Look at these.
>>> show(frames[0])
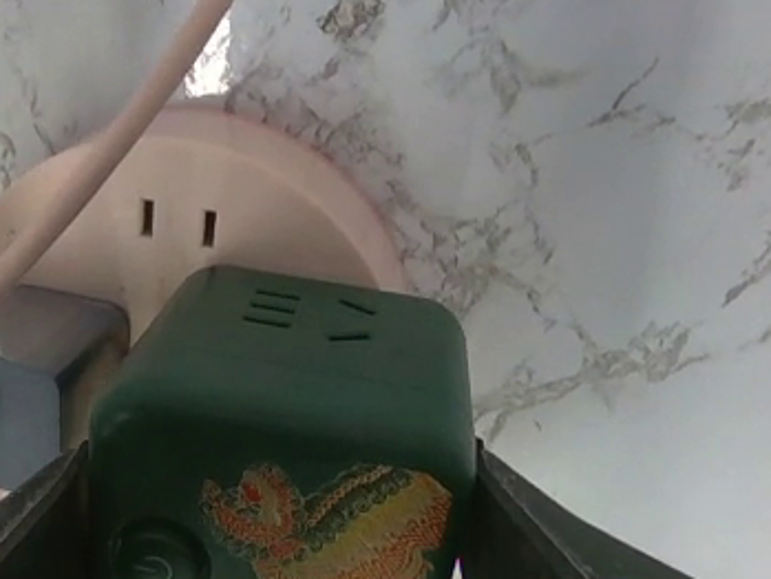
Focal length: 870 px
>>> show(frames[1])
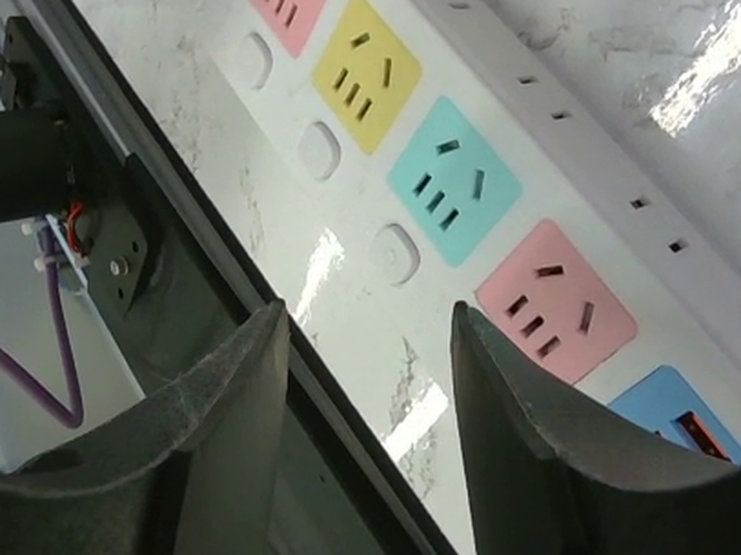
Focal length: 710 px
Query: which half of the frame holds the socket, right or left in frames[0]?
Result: left
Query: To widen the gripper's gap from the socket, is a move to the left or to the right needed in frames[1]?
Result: left
